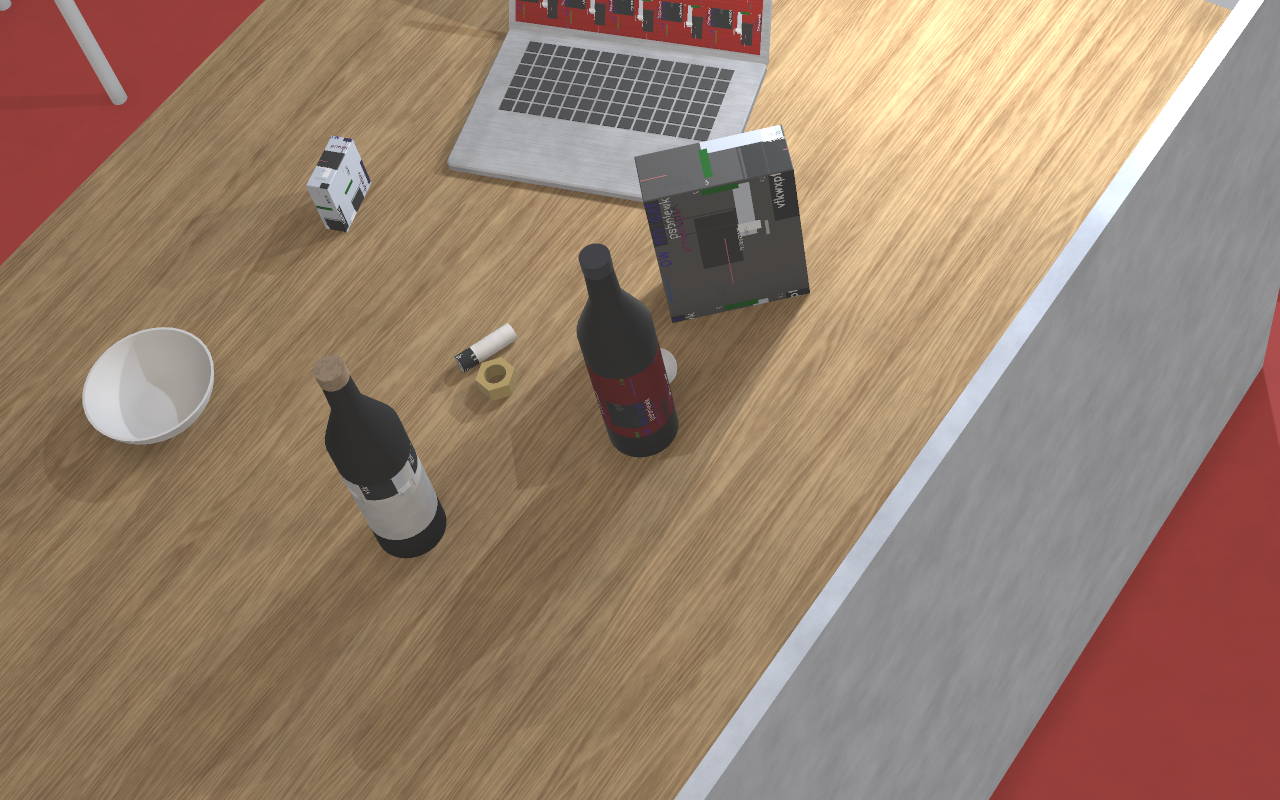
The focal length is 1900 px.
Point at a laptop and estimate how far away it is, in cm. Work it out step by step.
Position in the image: (612, 88)
Edge pixels: (475, 101), (755, 101)
Size in the image = 755 - 475 = 280 px
Actual size: about 34.0 cm
Depth = focal length * actual size / size in the image = 1900 * 34.0 / 280 = 230.7 cm
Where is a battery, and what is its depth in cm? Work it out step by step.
Position in the image: (485, 347)
Edge pixels: (458, 365), (513, 330)
Size in the image = sqrt((513 - 458)^2 + (365 - 330)^2) = 65 px
Actual size: about 7.3 cm
Depth = focal length * actual size / size in the image = 1900 * 7.3 / 65 = 213.4 cm
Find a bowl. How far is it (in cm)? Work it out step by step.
Position in the image: (149, 386)
Edge pixels: (87, 417), (210, 356)
Size in the image = sqrt((210 - 87)^2 + (417 - 356)^2) = 137 px
Actual size: about 14.8 cm
Depth = focal length * actual size / size in the image = 1900 * 14.8 / 137 = 205.3 cm
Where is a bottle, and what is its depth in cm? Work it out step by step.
Position in the image: (379, 465)
Edge pixels: (339, 472), (408, 437)
Size in the image = sqrt((408 - 339)^2 + (472 - 437)^2) = 77 px
Actual size: about 7.4 cm
Depth = focal length * actual size / size in the image = 1900 * 7.4 / 77 = 182.6 cm
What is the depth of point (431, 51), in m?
2.363
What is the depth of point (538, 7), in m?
2.322
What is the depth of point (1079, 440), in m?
1.987
